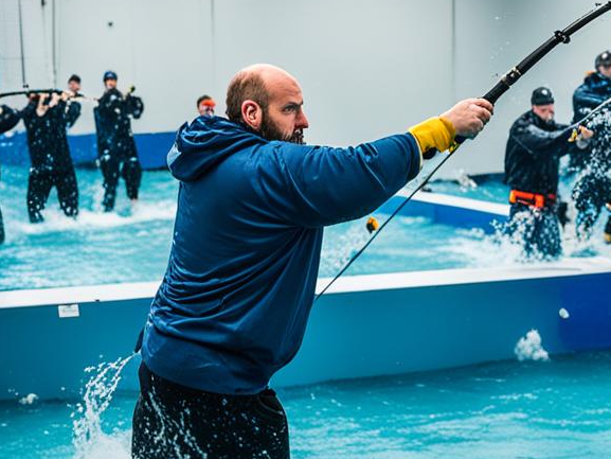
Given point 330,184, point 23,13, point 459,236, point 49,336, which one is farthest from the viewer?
point 23,13

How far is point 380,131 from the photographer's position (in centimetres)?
1661

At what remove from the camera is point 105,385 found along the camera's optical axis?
4761mm

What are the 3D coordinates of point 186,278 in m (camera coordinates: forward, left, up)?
(2.85, 0.34, -0.14)

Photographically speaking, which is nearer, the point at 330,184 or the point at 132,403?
the point at 330,184

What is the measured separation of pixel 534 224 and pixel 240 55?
31.8ft

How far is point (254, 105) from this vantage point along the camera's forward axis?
9.21 ft

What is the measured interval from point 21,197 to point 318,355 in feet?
31.3

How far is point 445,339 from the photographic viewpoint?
4.99 meters

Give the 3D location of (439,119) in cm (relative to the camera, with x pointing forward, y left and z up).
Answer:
(281, -41, 33)

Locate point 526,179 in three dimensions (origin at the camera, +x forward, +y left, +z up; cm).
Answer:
(695, -167, 37)

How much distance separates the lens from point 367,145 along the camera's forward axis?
103 inches

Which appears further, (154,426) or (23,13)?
(23,13)

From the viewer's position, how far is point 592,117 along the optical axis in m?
7.32

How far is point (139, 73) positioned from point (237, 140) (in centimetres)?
1310

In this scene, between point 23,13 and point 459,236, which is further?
point 23,13

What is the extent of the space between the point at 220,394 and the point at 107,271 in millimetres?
5619

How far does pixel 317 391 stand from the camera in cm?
473

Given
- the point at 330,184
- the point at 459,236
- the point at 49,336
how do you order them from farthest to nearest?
the point at 459,236, the point at 49,336, the point at 330,184

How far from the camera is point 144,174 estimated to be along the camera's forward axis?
1596 centimetres

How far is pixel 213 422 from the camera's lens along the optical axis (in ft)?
9.35

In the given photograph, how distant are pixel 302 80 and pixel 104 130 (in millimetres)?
5266

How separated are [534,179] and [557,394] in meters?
2.68
